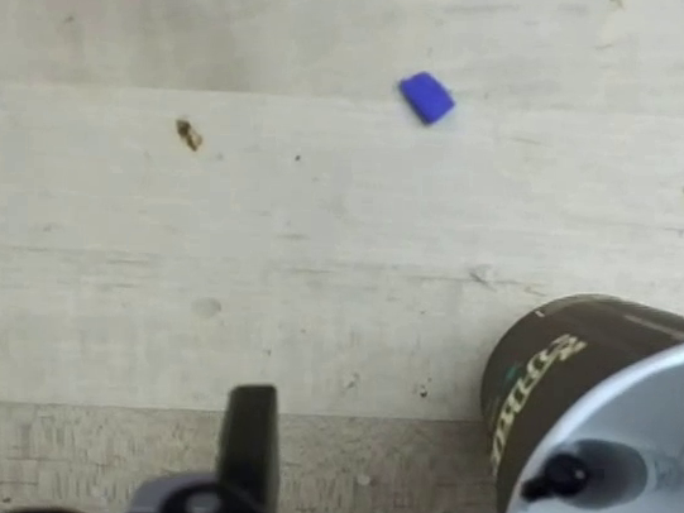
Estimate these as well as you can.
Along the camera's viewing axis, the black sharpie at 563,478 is 172 millimetres out.
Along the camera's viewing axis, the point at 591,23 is 257 millimetres out.
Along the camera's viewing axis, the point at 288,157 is 260 millimetres out.
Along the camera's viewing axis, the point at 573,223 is 266 millimetres out.
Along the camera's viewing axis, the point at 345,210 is 263 millimetres out.
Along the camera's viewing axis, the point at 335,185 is 262 millimetres out.
